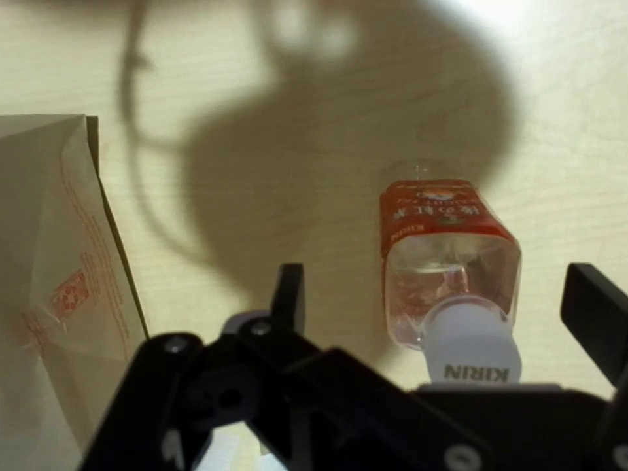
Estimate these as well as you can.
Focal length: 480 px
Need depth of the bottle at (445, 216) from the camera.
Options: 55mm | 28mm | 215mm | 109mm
215mm
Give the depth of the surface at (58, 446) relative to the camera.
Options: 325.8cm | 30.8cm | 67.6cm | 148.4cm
30.8cm
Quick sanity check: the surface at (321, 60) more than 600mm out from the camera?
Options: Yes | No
No
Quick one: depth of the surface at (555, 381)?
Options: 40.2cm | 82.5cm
40.2cm
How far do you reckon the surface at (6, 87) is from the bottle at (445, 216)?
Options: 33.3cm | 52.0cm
33.3cm
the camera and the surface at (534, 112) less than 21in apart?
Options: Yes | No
Yes
